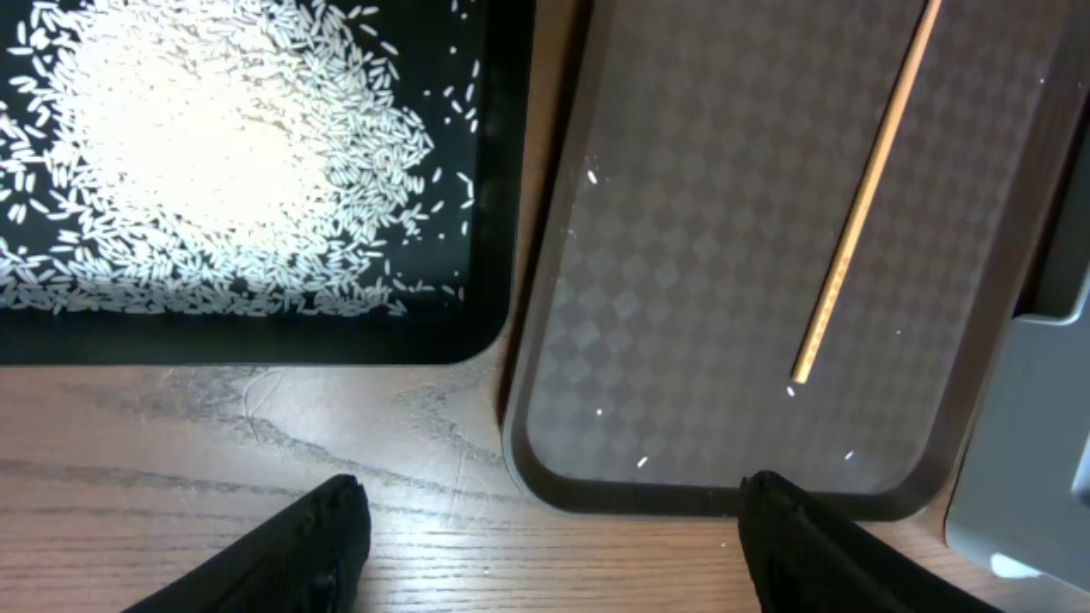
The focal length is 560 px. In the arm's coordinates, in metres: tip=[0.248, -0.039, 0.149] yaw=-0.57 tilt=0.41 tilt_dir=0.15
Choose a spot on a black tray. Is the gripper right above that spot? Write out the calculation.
Black tray: at (448, 329)
Going straight down, the gripper lands at: (439, 327)
Error right in the image: about 0.005 m
Error up in the image: about -0.003 m
Image right, in the arm's axes = (cos(yaw), sin(yaw)) = (cos(-0.57), sin(-0.57)) = (0.842, -0.540)
Image up, in the arm's axes = (-sin(yaw), cos(yaw)) = (0.540, 0.842)
Move = error right * image right + error up * image up = 0.005 * (0.842, -0.540) + (-0.003) * (0.540, 0.842) = (0.003, -0.005) m
Goal = tip + move = (0.248, -0.039) + (0.003, -0.005) = (0.251, -0.044) m
Distance to move = sqrt(0.003^2 + (-0.005)^2) = 0.006 m
Lined up (within 0.02 m)? 0.006 < 0.02, so yes
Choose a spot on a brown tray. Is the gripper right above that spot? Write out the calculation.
Brown tray: at (733, 96)
Going straight down, the gripper lands at: (439, 327)
Error right in the image: about 0.140 m
Error up in the image: about 0.102 m
Image right, in the arm's axes = (cos(yaw), sin(yaw)) = (cos(-0.57), sin(-0.57)) = (0.842, -0.540)
Image up, in the arm's axes = (-sin(yaw), cos(yaw)) = (0.540, 0.842)
Move = error right * image right + error up * image up = 0.140 * (0.842, -0.540) + 0.102 * (0.540, 0.842) = (0.173, 0.010) m
Goal = tip + move = (0.248, -0.039) + (0.173, 0.010) = (0.421, -0.029) m
Distance to move = sqrt(0.173^2 + 0.010^2) = 0.173 m
Lined up (within 0.02 m)? 0.173 >= 0.02, so no
